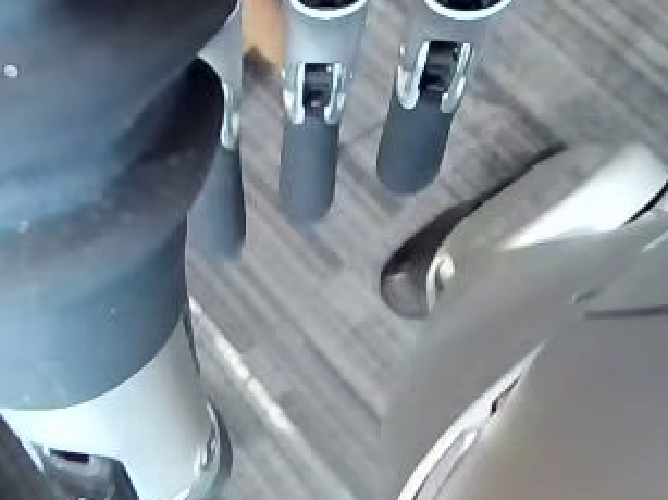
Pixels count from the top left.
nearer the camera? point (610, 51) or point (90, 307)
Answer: I'd say point (90, 307).
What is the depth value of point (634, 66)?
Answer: Looks like 55.3cm.
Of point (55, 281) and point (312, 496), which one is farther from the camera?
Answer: point (312, 496)
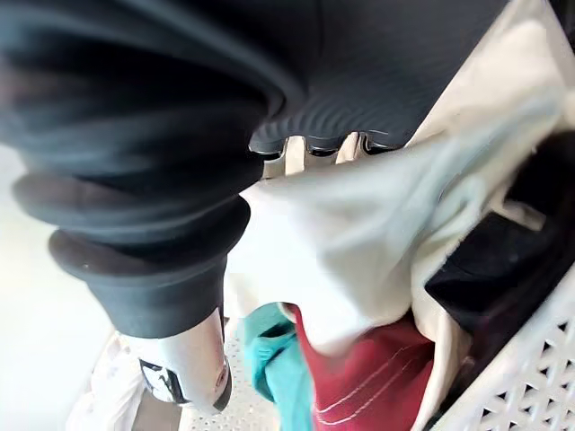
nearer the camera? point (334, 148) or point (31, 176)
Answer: I'd say point (31, 176).
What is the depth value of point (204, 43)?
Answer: Looks like 6.8cm.
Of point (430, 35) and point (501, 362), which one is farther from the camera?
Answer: point (501, 362)
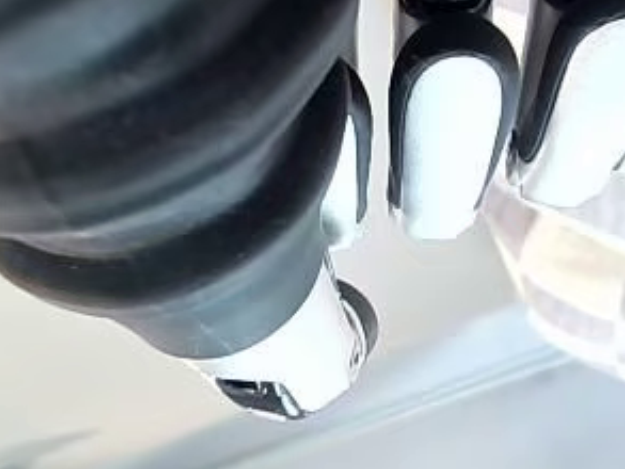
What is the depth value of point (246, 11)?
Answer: Looks like 6.1cm.
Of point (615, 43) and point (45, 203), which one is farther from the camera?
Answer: point (615, 43)
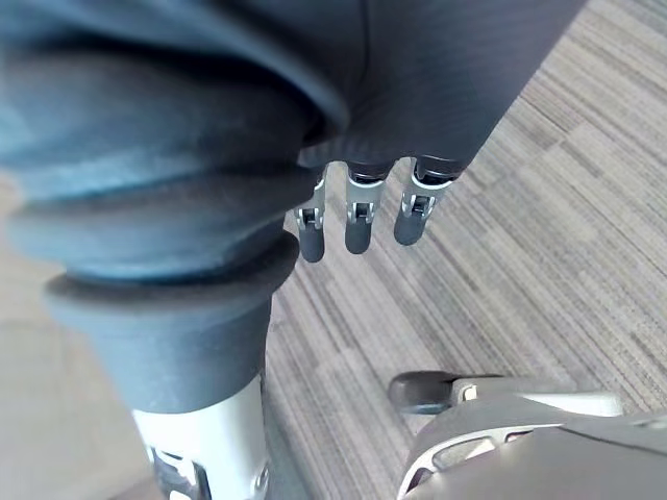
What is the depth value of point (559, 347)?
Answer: Looks like 47.6cm.
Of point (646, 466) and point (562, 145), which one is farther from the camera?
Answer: point (562, 145)
